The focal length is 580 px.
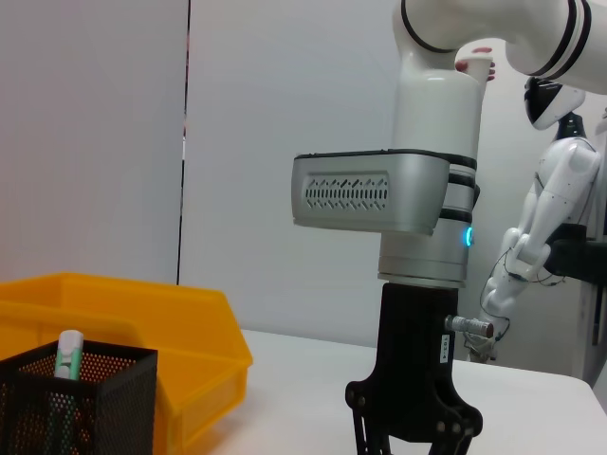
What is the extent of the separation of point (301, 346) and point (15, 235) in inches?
15.19

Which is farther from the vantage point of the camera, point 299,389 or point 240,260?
point 240,260

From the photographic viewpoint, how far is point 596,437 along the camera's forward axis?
0.55m

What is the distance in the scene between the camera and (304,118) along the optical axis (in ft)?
2.75

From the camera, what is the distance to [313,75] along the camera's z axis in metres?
0.83

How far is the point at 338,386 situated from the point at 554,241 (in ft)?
4.45

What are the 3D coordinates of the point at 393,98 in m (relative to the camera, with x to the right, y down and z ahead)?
(0.134, -0.184, 0.808)

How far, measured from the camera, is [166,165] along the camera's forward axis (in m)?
0.86

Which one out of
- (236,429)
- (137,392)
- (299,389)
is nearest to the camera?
(137,392)

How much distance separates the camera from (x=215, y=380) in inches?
18.48

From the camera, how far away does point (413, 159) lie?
314 millimetres

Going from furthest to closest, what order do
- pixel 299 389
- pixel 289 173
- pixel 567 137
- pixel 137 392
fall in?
pixel 567 137
pixel 289 173
pixel 299 389
pixel 137 392

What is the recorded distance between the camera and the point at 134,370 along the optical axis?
0.35m

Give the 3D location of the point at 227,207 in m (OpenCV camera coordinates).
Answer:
(-0.107, -0.035, 0.880)

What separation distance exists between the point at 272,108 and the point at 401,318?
0.56 meters

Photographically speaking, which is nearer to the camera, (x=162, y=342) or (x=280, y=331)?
(x=162, y=342)

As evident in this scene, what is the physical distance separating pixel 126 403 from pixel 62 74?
1.444 feet

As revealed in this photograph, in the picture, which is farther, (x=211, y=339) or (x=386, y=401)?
(x=211, y=339)

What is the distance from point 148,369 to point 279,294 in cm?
50.2

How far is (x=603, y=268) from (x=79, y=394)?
1751mm

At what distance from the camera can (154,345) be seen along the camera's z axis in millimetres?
551

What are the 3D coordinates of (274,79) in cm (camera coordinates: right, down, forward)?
(-3.3, -22.1, 84.6)

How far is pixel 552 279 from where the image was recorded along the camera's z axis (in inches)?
88.21
